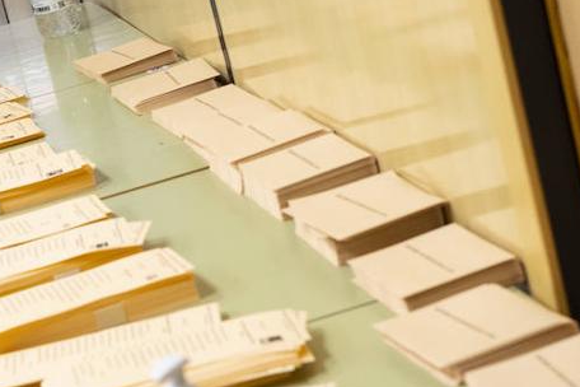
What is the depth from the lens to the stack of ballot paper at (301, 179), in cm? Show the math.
Opposite edges: (247, 198), (357, 146)
True size parallel to the image plane ≈ 16.2 cm
Apparent size = √((357 − 247)² + (198 − 146)²) = 122 px
Focal length ≈ 1540 px
Depth = focal length × true size ÷ apparent size = 1540 × 16.2 ÷ 122 = 204.5 cm
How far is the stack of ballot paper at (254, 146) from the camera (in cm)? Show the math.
Opposite edges: (213, 171), (299, 112)
True size parallel to the image plane ≈ 15.4 cm
Apparent size = √((299 − 213)² + (171 − 112)²) = 104 px
Depth = focal length × true size ÷ apparent size = 1540 × 15.4 ÷ 104 = 228.0 cm
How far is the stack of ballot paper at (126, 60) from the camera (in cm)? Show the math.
Opposite edges: (83, 74), (168, 46)
True size parallel to the image plane ≈ 17.2 cm
Apparent size = √((168 − 83)² + (74 − 46)²) = 89 px
Depth = focal length × true size ÷ apparent size = 1540 × 17.2 ÷ 89 = 297.6 cm
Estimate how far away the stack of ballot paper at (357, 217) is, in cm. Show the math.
Opposite edges: (302, 239), (435, 195)
True size parallel to the image plane ≈ 16.8 cm
Apparent size = √((435 − 302)² + (239 − 195)²) = 140 px
Depth = focal length × true size ÷ apparent size = 1540 × 16.8 ÷ 140 = 184.8 cm
